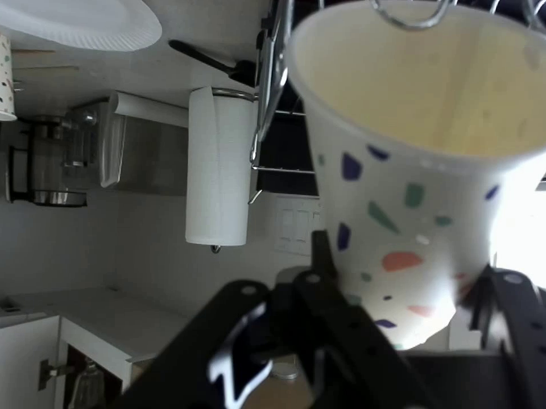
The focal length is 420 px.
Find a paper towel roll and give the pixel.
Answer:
(218, 176)

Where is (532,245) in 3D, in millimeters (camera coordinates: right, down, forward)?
(376, 59, 574)

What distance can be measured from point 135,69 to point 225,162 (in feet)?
0.696

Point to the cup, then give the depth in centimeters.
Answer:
(397, 226), 9.8 centimeters

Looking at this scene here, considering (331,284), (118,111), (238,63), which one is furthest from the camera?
(118,111)

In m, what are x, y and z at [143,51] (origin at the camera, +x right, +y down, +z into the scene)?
(-0.185, -0.221, 0.620)

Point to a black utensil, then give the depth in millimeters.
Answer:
(200,55), 593 millimeters

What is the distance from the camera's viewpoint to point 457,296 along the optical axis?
0.127m

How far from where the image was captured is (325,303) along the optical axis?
0.105 metres

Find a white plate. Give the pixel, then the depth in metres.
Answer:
[106,24], 0.531 metres

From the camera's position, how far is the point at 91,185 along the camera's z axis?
0.971 metres

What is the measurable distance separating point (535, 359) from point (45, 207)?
1425mm

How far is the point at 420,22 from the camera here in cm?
12.2

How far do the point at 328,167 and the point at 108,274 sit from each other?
1.465 m

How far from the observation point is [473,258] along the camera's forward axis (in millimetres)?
109

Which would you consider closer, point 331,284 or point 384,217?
point 384,217

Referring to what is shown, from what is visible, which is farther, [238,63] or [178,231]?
[178,231]

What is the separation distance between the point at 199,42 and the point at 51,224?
979mm

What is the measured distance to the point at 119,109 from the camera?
0.864 metres

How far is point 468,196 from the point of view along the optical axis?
0.086m

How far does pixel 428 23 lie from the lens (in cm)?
12.2
